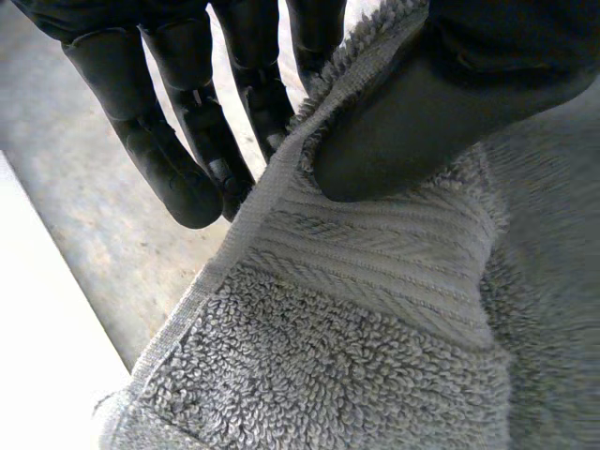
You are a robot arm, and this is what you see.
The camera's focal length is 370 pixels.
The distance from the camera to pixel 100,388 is 577 millimetres.
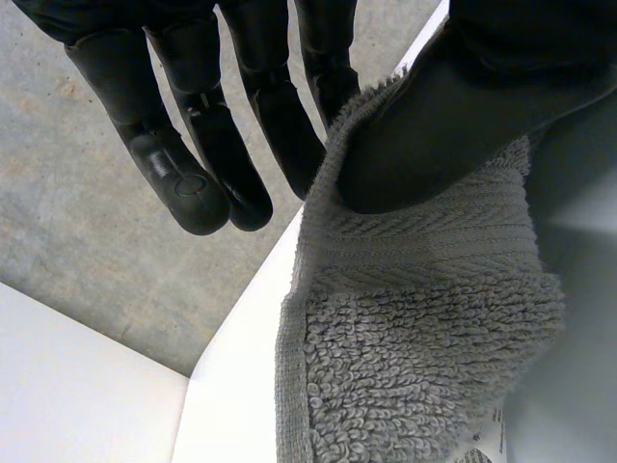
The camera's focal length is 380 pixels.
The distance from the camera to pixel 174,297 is 661 millimetres.
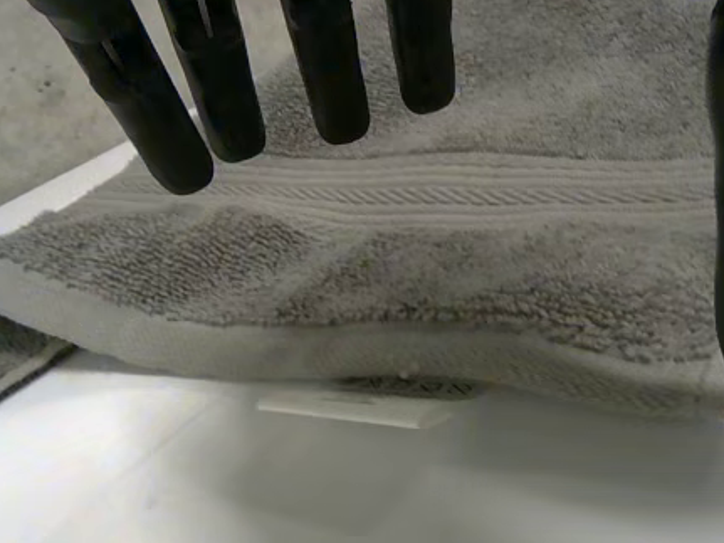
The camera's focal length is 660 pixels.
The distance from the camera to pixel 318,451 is 166 millimetres.
